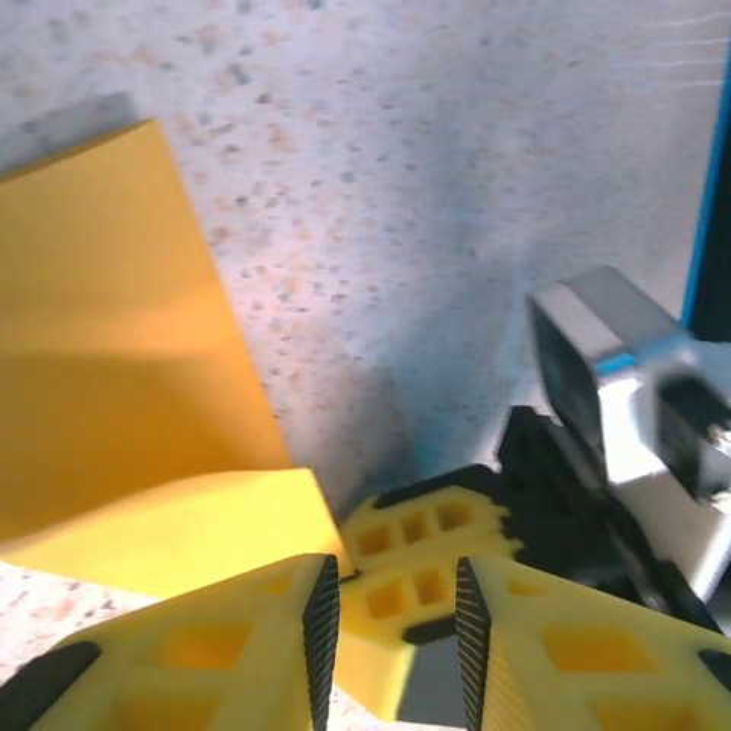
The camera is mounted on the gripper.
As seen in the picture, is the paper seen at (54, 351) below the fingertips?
Nope.

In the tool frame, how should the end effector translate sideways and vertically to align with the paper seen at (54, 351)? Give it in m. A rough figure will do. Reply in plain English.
To line the gripper up with the paper seen at (54, 351) in its own frame, it should move 0.06 m to the left and 0.03 m up.

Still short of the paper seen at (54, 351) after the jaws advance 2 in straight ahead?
Nope

